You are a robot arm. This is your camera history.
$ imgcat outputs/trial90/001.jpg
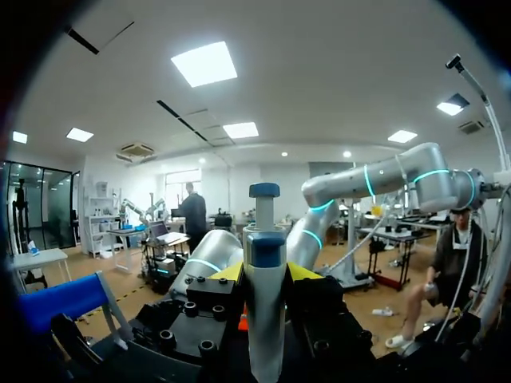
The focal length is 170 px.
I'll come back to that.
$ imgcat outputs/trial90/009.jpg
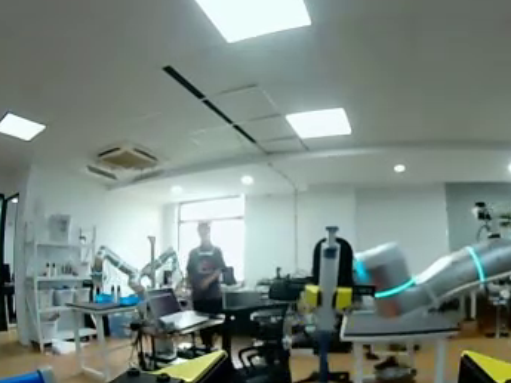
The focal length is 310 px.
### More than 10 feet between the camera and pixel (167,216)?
yes

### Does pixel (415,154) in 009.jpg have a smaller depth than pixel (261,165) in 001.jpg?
yes

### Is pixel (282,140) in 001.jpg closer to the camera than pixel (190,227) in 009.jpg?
yes

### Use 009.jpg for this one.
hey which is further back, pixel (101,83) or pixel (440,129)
pixel (440,129)

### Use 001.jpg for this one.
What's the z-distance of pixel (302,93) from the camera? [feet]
6.5 feet

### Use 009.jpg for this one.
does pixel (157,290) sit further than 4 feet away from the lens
yes

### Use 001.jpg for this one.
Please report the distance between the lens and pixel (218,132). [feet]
10.3 feet

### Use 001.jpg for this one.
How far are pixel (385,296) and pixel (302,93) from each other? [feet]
9.4 feet

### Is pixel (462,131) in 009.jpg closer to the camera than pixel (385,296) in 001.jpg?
no

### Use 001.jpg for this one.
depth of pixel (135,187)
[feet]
14.3 feet

